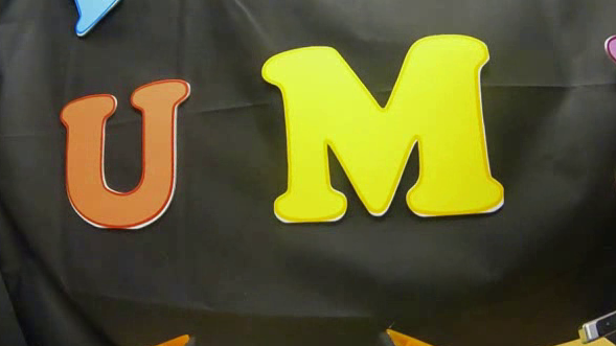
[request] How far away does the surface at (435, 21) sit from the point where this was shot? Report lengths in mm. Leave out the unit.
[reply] 423
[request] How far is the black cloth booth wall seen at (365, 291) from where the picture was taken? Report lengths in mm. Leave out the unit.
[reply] 453
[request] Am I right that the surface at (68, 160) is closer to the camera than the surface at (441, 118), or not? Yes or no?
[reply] no
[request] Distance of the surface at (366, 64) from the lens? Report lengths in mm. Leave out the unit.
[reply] 445
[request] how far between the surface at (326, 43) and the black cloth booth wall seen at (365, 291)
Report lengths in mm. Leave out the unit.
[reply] 413
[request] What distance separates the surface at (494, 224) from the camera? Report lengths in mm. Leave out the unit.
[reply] 423
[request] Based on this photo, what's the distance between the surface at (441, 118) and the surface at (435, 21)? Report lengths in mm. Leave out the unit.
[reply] 170
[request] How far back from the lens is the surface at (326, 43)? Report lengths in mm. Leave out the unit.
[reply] 455
